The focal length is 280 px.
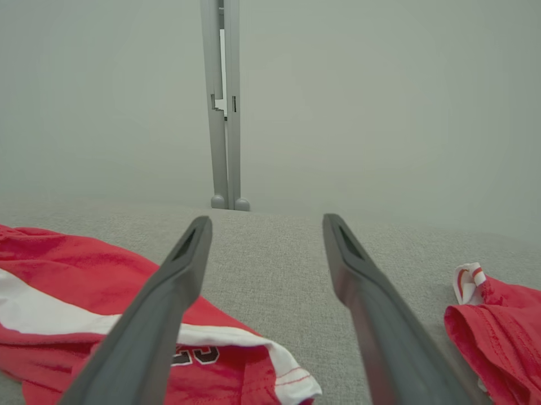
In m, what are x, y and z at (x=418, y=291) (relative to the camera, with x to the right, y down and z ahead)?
(0.151, 0.091, 0.289)

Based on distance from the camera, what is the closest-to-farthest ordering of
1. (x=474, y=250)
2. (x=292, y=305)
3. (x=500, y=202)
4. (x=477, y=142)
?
1. (x=292, y=305)
2. (x=474, y=250)
3. (x=477, y=142)
4. (x=500, y=202)

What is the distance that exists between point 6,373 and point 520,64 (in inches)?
35.47

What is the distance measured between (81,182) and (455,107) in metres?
0.986

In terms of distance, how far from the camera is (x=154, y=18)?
1.924ft

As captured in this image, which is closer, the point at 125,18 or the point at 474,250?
the point at 474,250

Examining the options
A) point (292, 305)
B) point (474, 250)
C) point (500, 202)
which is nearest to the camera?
point (292, 305)

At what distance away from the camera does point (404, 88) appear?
1.978 feet

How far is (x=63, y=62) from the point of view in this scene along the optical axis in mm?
639

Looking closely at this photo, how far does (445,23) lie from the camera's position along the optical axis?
21.45 inches

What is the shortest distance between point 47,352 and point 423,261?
371 millimetres

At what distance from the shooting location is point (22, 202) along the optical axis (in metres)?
0.431

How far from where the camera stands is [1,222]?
36.6 centimetres

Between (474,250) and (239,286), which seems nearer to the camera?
(239,286)

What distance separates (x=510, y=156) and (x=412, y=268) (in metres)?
0.545

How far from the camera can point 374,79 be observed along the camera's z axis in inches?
23.60

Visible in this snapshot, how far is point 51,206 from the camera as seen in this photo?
421mm

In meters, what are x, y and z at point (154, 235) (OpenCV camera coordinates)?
(-0.150, 0.043, 0.353)

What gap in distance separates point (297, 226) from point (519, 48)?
0.598m

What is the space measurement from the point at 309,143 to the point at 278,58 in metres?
0.200

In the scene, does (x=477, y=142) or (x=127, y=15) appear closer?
(x=127, y=15)

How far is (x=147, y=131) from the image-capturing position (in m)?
0.701

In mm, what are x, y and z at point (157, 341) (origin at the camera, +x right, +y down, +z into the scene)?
(-26, 32, 62)
